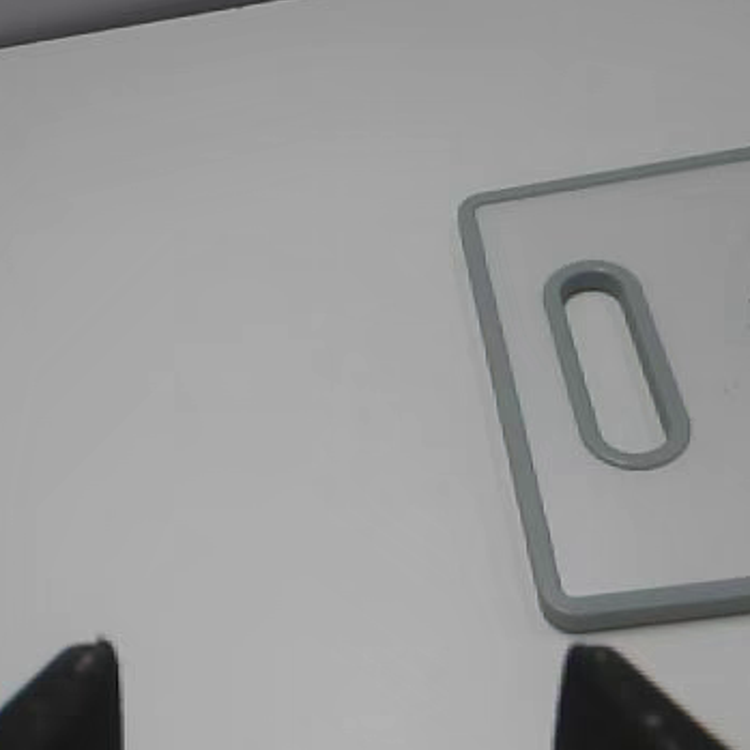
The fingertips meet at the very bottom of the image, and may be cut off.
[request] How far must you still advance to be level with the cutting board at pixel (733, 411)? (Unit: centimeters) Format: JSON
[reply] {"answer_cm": 28.1}
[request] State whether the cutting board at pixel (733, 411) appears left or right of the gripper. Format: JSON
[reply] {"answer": "right"}
